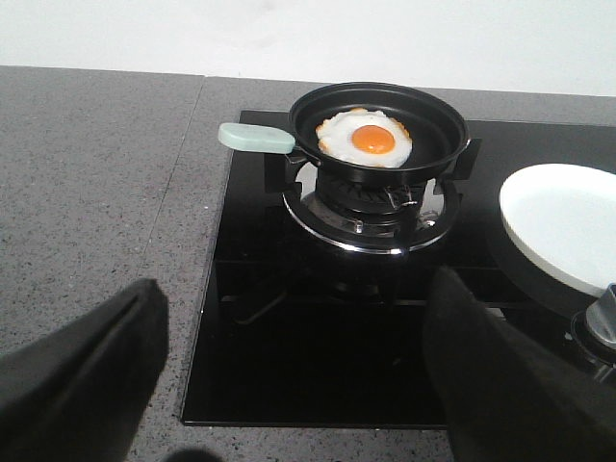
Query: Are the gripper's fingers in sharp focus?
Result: No, they're blurry
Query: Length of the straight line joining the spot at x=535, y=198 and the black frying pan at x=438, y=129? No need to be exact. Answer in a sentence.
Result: They're about 13 centimeters apart.
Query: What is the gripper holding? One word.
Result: Nothing
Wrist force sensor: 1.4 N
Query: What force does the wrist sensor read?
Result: 1.4 N
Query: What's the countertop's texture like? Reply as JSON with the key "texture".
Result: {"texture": "speckled"}
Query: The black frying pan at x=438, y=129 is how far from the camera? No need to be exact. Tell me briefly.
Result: Estimated at 46 centimeters.
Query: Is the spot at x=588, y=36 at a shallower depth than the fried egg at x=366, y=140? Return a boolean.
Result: false
